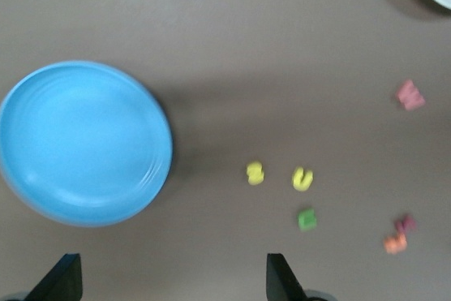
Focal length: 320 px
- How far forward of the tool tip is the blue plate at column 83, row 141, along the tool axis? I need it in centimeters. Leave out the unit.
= 21.3
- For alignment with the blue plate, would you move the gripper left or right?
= left
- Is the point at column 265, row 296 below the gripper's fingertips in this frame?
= yes
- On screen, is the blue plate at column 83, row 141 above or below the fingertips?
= above
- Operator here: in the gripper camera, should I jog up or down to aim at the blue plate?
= up
